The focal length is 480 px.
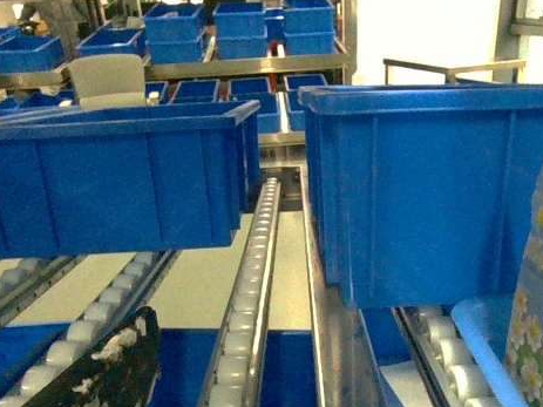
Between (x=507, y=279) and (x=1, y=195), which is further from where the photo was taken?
(x=1, y=195)

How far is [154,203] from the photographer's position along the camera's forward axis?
2.001 ft

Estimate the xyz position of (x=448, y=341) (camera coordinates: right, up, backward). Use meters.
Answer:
(0.140, -0.110, -0.360)

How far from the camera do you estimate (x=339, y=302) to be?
38.8cm

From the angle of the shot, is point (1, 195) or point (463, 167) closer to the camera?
point (463, 167)

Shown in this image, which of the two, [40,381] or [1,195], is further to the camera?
[1,195]

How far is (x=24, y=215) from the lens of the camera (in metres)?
0.619

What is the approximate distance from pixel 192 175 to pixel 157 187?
1.84 inches

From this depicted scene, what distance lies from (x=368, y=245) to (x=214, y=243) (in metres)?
0.310

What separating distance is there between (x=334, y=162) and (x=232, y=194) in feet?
0.975

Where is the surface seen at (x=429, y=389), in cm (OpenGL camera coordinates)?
(12.2, -14.5, -35.2)

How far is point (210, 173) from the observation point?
1.970 ft

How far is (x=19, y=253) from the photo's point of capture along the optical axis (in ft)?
2.089

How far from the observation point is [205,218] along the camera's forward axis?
618 millimetres

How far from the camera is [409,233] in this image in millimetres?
358

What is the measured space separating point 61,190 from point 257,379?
378mm

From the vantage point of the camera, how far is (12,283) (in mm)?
585
